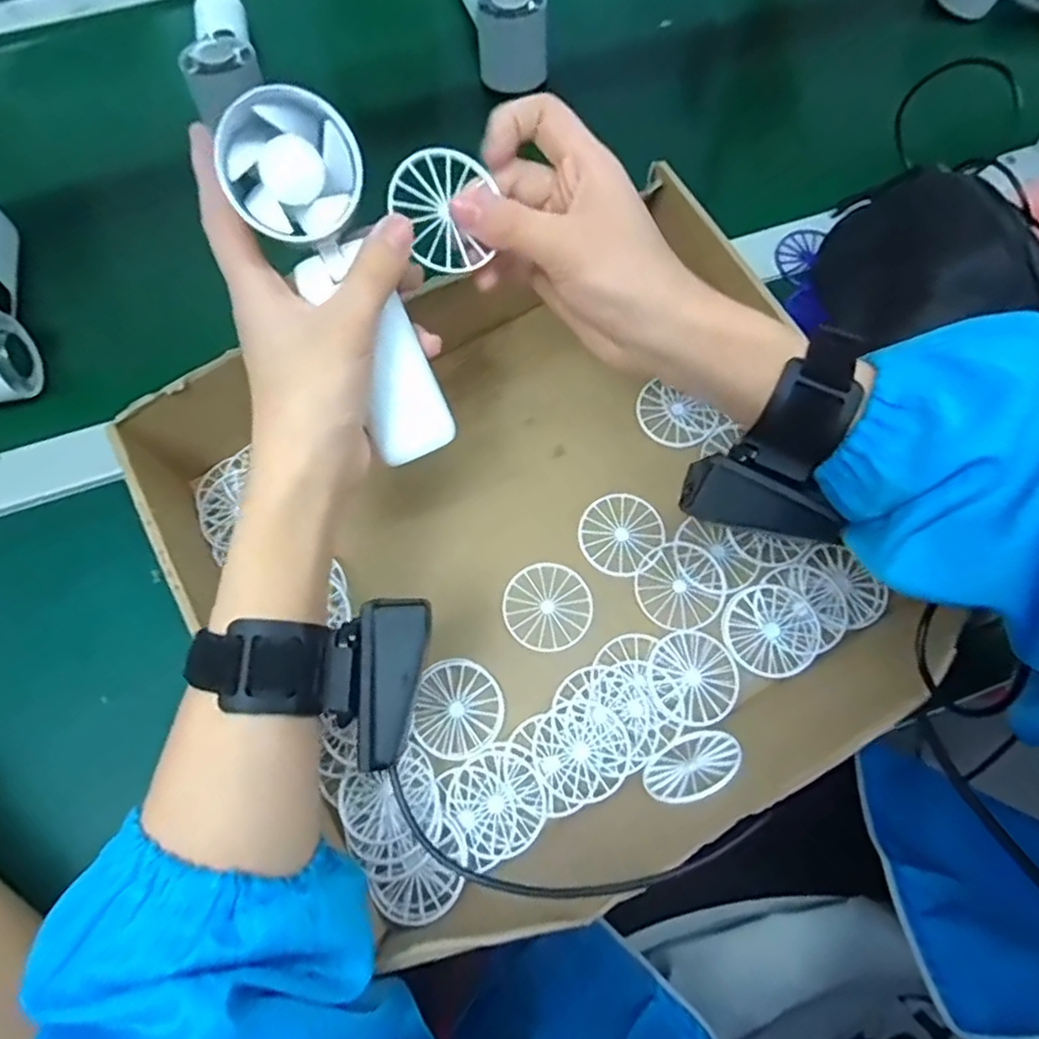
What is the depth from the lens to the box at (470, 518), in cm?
36.8
